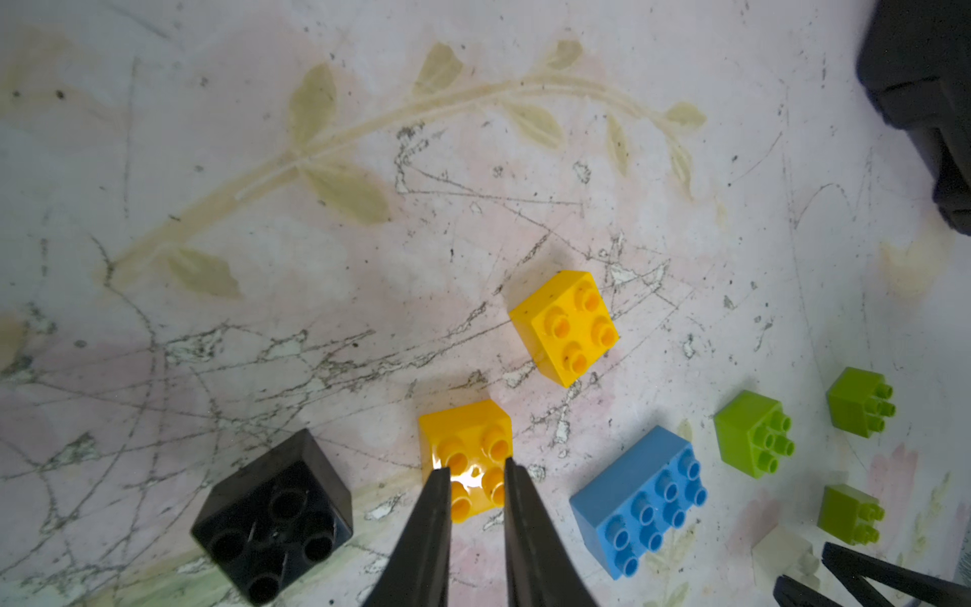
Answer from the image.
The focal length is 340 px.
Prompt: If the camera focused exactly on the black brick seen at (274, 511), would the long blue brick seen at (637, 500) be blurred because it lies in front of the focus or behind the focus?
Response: behind the focus

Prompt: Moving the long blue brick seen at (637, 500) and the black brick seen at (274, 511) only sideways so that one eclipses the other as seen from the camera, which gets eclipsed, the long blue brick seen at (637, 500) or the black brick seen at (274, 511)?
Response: the long blue brick

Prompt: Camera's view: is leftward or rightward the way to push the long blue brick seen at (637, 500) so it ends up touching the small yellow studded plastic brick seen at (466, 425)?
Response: leftward

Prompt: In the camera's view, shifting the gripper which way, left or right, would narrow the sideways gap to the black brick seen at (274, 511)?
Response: left

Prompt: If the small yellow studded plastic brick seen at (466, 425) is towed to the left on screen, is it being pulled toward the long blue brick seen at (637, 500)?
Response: no

